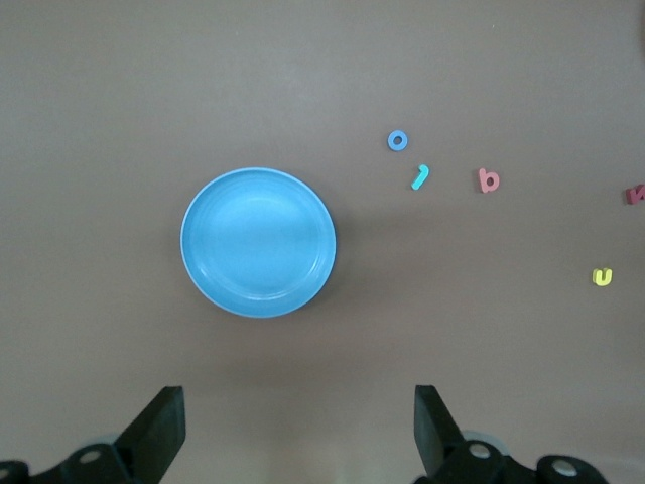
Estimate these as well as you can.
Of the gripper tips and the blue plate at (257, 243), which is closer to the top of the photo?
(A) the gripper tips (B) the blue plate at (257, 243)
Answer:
(B) the blue plate at (257, 243)
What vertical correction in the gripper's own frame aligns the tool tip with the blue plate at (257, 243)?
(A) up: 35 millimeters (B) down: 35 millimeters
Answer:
(A) up: 35 millimeters
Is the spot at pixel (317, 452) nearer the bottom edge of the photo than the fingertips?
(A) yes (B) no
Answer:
(A) yes
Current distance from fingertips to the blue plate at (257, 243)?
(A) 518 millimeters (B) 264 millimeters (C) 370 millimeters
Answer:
(C) 370 millimeters
